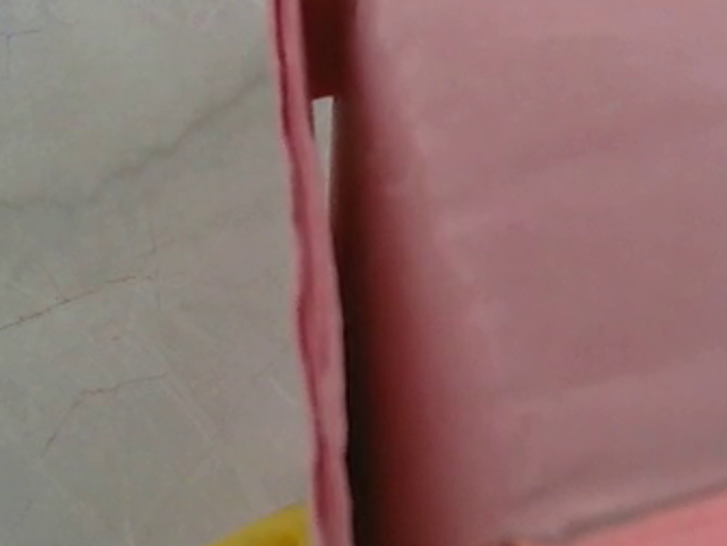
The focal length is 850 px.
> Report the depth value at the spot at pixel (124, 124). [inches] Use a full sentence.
The camera is separated from the spot at pixel (124, 124) by 5.4 inches.
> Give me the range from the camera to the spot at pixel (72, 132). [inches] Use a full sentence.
The spot at pixel (72, 132) sits 5.3 inches from the camera.
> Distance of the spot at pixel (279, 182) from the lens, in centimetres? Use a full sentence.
From the lens, the spot at pixel (279, 182) is about 14.0 centimetres away.
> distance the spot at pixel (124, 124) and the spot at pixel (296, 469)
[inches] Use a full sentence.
From the spot at pixel (124, 124) to the spot at pixel (296, 469) it is 2.4 inches.
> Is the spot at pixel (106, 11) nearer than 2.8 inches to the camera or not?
no
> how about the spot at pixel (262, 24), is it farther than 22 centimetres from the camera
no
